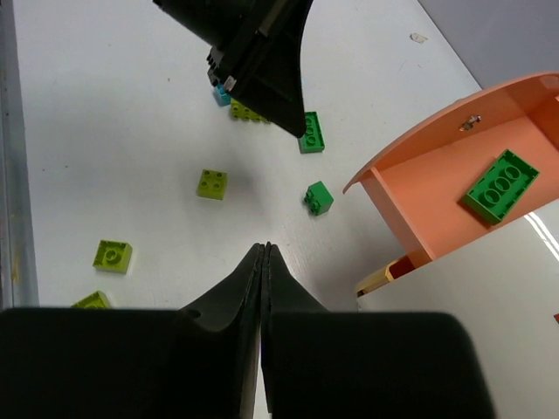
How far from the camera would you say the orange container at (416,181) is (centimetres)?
27
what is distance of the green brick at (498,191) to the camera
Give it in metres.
0.26
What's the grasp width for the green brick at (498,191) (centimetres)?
3
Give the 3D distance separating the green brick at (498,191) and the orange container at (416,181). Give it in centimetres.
6
